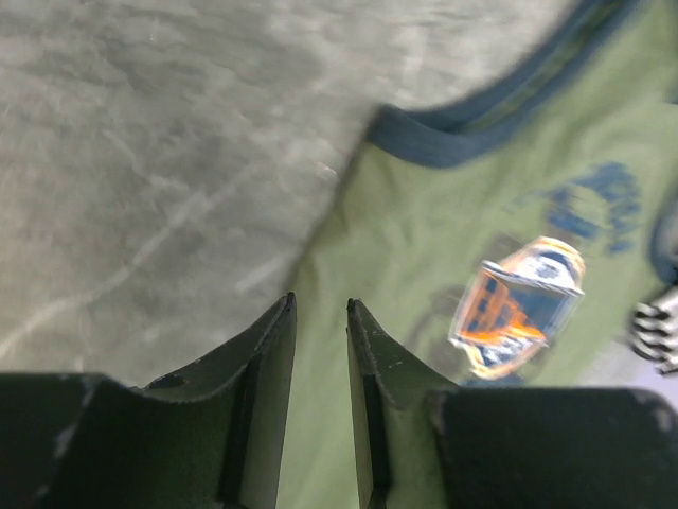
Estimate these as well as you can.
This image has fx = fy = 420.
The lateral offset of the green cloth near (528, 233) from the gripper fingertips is 14.3 centimetres right.
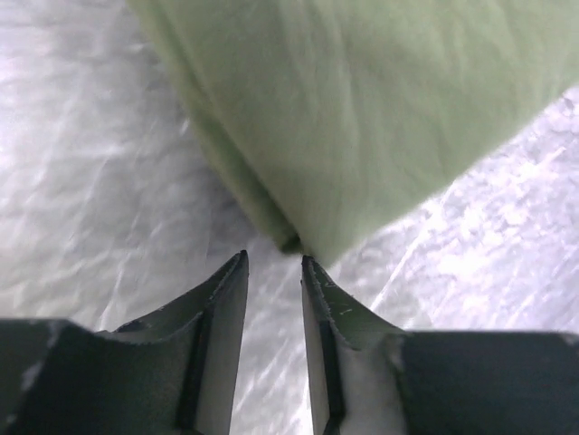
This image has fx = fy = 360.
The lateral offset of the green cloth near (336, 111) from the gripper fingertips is 2.1 centimetres right.
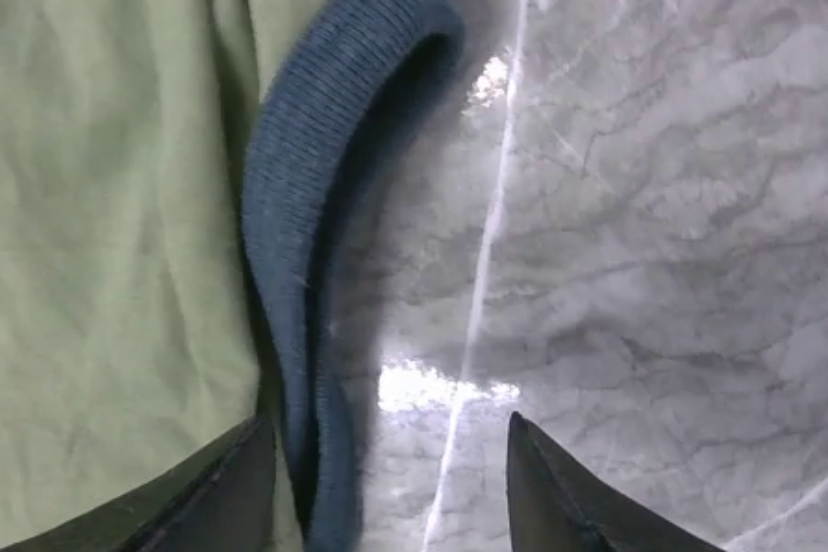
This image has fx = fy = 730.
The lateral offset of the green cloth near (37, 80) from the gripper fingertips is 7.5 centimetres left.
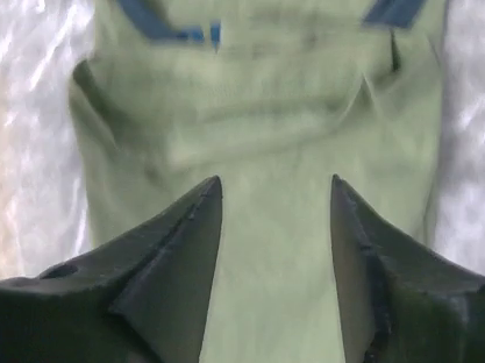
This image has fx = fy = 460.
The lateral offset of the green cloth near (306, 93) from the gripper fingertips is 1.3 centimetres right.
